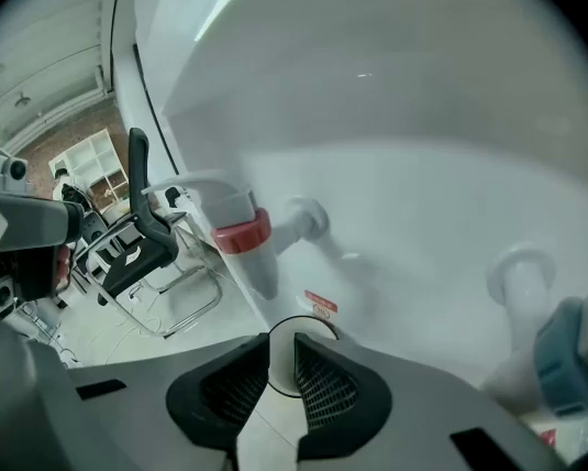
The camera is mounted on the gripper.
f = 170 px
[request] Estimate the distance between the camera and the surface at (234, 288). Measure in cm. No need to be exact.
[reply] 97 centimeters.
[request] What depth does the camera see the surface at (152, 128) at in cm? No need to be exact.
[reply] 137 centimeters.
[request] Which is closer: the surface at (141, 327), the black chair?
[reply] The surface at (141, 327).
